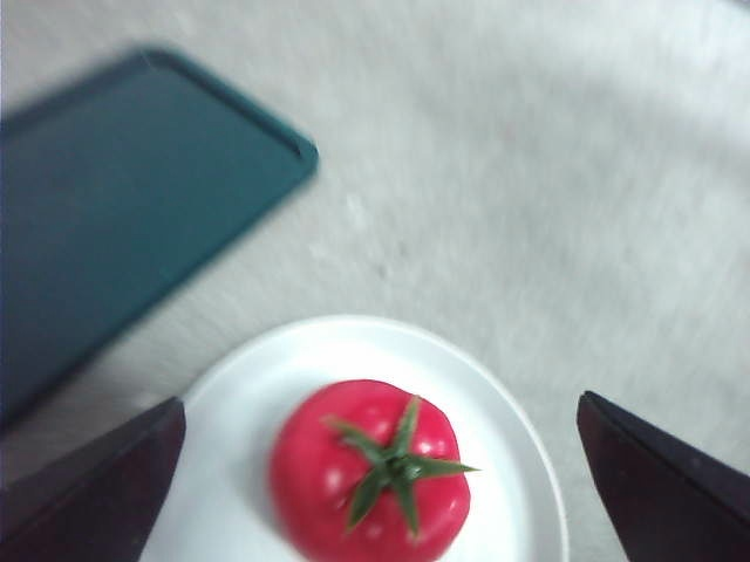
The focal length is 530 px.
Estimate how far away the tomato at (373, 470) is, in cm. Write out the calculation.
Physical size ≈ 7.5 cm
Edge pixels: (270, 470), (466, 470)
Apparent size = 466 - 270 = 196 px
Distance = focal length · physical size / apparent size = 530 · 7.5 / 196 = 20.3 cm
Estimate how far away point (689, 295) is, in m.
0.374
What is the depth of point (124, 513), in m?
0.099
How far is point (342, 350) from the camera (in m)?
0.285
